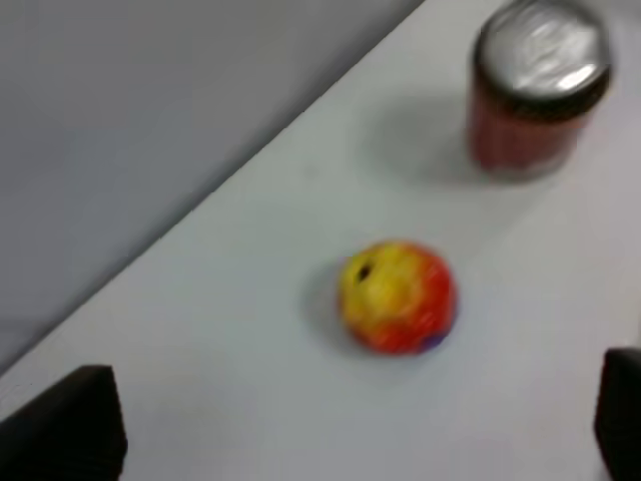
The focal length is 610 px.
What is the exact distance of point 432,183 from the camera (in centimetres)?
38.2

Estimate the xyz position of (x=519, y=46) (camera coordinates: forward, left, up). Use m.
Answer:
(0.328, -0.107, 0.101)

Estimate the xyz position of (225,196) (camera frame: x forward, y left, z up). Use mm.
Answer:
(402, 61, 26)

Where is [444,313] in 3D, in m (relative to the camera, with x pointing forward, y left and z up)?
(0.340, -0.070, -0.043)

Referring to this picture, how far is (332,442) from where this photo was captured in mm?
340

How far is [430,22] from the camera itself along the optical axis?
41.5 centimetres

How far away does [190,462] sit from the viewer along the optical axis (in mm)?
354

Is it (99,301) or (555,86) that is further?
(99,301)

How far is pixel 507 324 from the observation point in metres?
0.35

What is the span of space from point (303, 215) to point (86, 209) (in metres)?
0.13

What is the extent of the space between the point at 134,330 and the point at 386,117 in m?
0.21

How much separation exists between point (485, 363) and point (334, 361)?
0.280ft

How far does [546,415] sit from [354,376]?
0.344 feet

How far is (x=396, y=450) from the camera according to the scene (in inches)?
13.08

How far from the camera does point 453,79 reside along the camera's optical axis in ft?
1.31

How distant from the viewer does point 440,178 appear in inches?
15.05

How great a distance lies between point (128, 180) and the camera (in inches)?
14.92

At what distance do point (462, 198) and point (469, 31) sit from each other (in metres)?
0.12

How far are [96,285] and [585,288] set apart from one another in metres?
0.31
